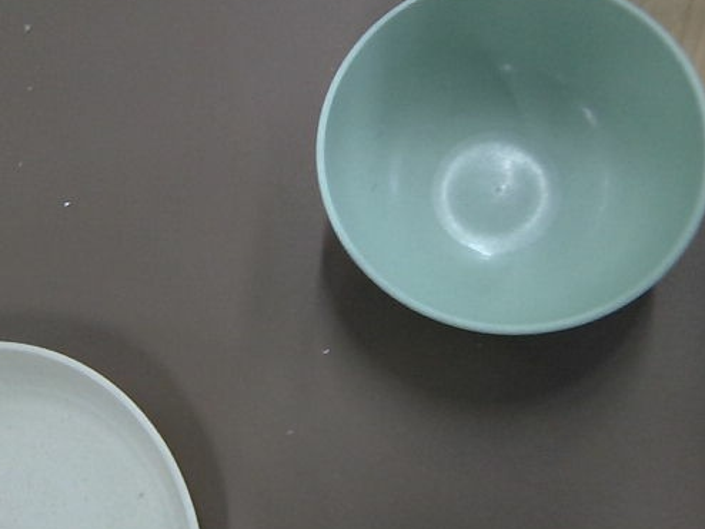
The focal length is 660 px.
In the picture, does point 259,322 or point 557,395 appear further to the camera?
point 259,322

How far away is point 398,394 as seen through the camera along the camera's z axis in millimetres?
271

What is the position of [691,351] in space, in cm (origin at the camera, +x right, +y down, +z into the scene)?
(13.2, 3.4, 25.8)

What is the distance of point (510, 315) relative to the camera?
230 mm

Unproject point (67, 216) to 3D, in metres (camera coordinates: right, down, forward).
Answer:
(-0.135, -0.023, 0.312)

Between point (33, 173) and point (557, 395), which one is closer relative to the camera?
point (557, 395)

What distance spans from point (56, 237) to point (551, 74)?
23.3 cm

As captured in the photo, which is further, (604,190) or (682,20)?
(682,20)

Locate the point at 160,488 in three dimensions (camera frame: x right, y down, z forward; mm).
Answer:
(-80, 93, 273)

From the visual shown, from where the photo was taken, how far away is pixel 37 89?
33.0cm

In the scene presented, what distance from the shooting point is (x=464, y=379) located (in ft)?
0.880

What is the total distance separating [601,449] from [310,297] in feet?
0.432

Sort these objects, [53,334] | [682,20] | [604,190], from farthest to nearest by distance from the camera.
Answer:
1. [53,334]
2. [682,20]
3. [604,190]

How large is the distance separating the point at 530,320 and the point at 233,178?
0.497 ft

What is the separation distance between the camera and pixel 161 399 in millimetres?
287

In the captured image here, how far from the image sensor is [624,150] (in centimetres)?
25.4

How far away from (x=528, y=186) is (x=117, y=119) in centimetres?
19.6

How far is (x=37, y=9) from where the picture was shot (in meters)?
0.341

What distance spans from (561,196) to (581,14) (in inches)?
2.72

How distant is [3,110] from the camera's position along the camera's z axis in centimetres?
33.0

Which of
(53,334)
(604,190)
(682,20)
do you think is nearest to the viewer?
(604,190)

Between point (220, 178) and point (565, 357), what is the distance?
0.170 meters

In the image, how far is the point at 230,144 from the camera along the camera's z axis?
307mm
